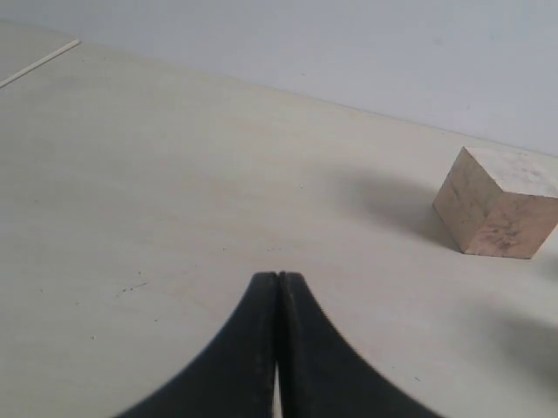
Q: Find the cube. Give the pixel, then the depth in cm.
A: <497, 205>, 38.1 centimeters
